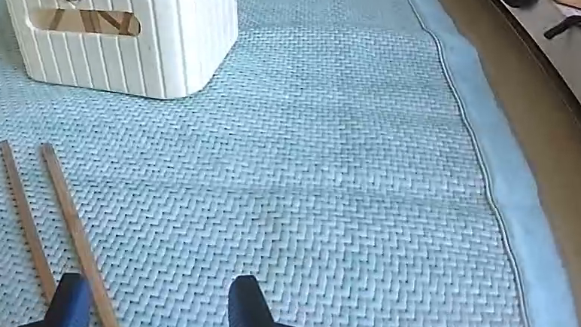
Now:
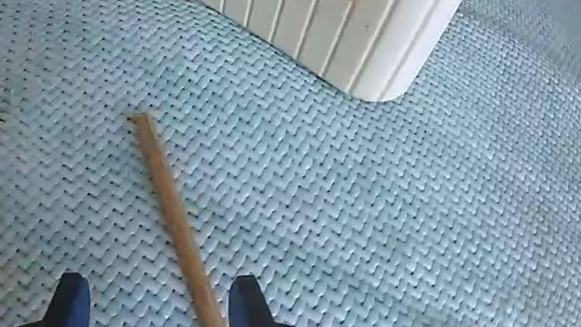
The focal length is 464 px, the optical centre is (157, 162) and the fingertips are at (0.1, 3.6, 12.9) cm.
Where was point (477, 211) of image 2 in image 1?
[280, 127]
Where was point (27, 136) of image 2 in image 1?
out of view
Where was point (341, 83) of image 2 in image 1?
[157, 94]
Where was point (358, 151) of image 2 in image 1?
[177, 124]
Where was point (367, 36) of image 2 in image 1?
[153, 54]
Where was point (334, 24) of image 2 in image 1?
[134, 57]
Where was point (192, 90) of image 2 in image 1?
[64, 127]
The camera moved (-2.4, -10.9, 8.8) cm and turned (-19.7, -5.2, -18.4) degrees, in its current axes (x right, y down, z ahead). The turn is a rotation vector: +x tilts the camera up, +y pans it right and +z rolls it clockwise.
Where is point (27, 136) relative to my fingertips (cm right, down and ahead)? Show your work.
In image 1: out of view, so can't triangulate
Depth by eye ~ 18.4 cm
Right of the camera ~ -5.3 cm
Down from the camera ~ -1.1 cm
Offset = (right, down, depth) - fingertips = (-5.3, -1.1, 18.4) - (0.1, 3.6, 12.9) = (-5.4, -4.7, 5.5) cm
Would closing now pinch that exact spot? no
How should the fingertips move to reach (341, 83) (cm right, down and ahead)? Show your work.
In image 1: (157, 94)
Lens distortion: significant, but it mostly cancels in the depth
Corrected for the turn = (157, 94) rotated by (19.7, 5.2, 18.4) degrees = (253, -72)
Parallax in y = -72 - 83 = -155 px
Pixels from centre = -72 - 162 = -234 px
Depth = (focal length * move down - pixels from centre * move ahead) / parallax = (464 * (-10.9) - (-234) * 8.8) / (-155) = (-5057.6 - (-2059.2)) / (-155) = -2998.4 / (-155) = 19.3 cm
Right of the camera ~ 8.3 cm
Down from the camera ~ -3.6 cm
Offset = (right, down, depth) - fingertips = (8.3, -3.6, 19.3) - (0.1, 3.6, 12.9) = (8.2, -7.2, 6.4) cm
Would closing now pinch that exact spot? no
